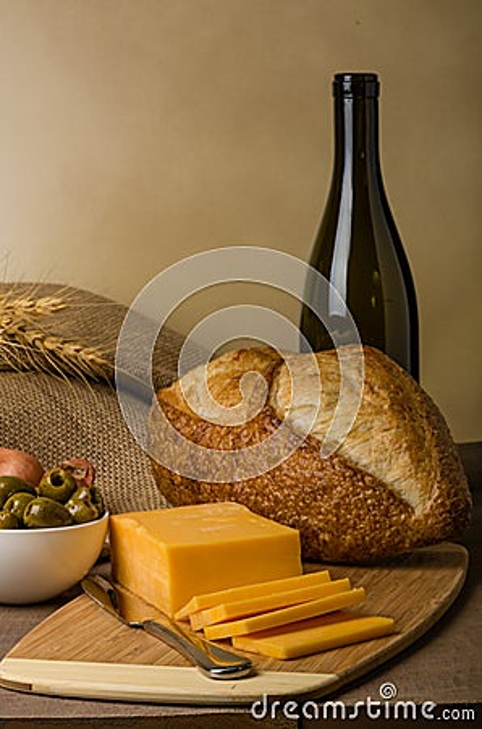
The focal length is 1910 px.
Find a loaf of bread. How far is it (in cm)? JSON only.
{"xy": [314, 451], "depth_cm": 112.2}
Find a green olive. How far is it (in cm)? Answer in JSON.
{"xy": [46, 514], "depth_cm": 106.8}
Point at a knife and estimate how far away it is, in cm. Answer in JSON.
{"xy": [165, 629], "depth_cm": 99.9}
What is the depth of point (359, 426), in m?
1.13
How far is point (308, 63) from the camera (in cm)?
172.8
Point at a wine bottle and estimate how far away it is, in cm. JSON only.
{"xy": [361, 242], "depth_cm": 135.3}
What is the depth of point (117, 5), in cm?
168.5
